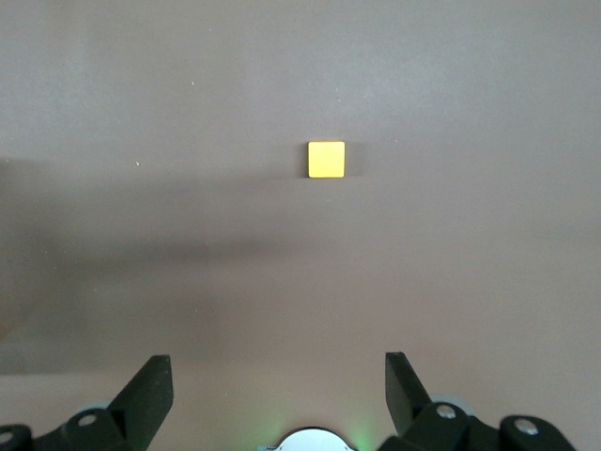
> Distance of the surface at (146,381) from the lens in centimeters? Just the number.
12.7
> Kindly provide the distance between the block at (325,160) and the surface at (348,240). Answer in centimeters. Just the number.
14.1
> How far away does the block at (325,160) sit from the point where this was shot in centimeters? Just the number.
52.6
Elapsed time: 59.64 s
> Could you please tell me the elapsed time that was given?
59.64 s
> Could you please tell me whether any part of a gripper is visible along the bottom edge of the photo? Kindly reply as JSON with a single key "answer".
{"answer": "yes"}
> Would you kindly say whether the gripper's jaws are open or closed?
Open
> dist the surface at (146,381) to the surface at (308,274) in centimeters? Just the number.
48.8
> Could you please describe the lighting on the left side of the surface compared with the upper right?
Darker, with soft shadows
